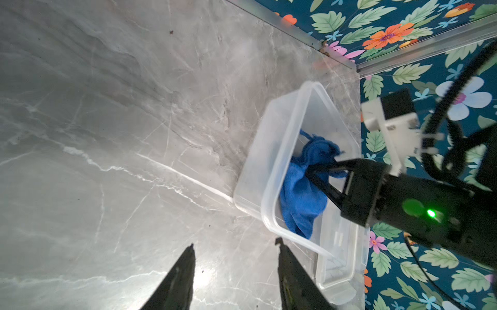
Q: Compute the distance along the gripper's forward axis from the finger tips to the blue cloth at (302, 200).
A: approx. 5.2 in
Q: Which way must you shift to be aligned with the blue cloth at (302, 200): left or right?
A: right
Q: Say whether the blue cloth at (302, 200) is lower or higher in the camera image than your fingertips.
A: higher
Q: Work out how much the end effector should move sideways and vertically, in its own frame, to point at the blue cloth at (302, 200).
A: right 3.5 in and down 3.0 in
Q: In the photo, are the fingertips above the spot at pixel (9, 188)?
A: no
